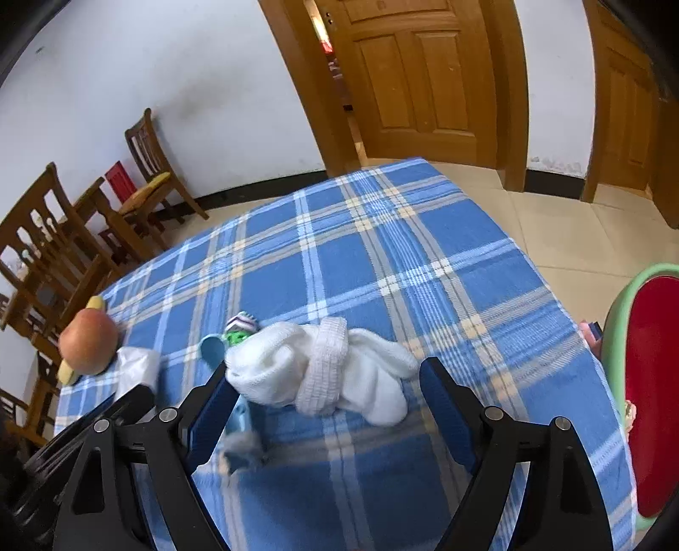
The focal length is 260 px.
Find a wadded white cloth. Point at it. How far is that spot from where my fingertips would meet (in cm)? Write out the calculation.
Where the fingertips would meet: at (335, 362), depth ≈ 12.9 cm
Wadded white cloth: at (321, 368), depth ≈ 10.3 cm
Forward = object depth - fingertip depth = 10.3 - 12.9 = -2.6 cm
Right of the fingertips ≈ -0.6 cm
Down from the fingertips ≈ -0.5 cm
Total distance = √(forward² + right² + down²) = √((-2.6)² + (-0.6)² + (-0.5)²) = 2.7 cm
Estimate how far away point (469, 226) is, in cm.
17.3
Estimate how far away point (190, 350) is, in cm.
17.5
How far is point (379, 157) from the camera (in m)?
1.410
